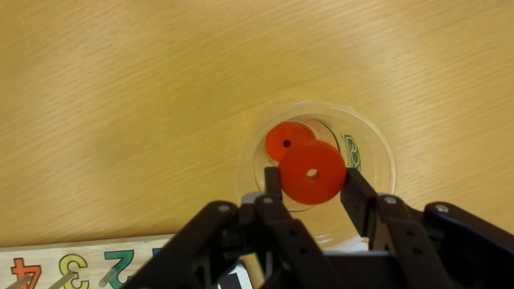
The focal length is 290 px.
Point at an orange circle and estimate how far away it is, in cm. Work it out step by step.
Location: (311, 186)
Opposite edges: (304, 142), (321, 203)
Size in pixels = sqrt((321 - 304)**2 + (203 - 142)**2) = 63 px
True size ~ 3.6 cm
Distance = focal length * true size / size in pixels = 290 * 3.6 / 63 = 16.6 cm
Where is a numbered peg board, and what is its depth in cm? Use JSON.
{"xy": [88, 258], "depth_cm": 27.6}
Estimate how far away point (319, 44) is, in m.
0.26
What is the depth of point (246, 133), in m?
0.27
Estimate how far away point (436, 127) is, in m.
0.28
